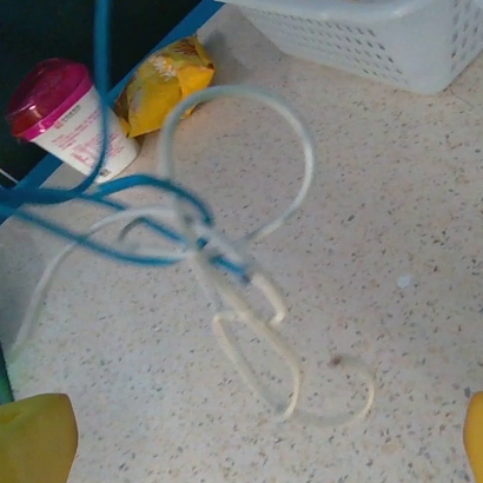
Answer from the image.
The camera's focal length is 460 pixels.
Query: After turning this image a quarter turn clockwise, is the yellow packet at <178, 71> below or above the pink-lidded cup?
Result: below
Query: Sweeping across the picture rightward, which of the pink-lidded cup or the yellow packet at <178, 71> gets touched last?
Result: the yellow packet
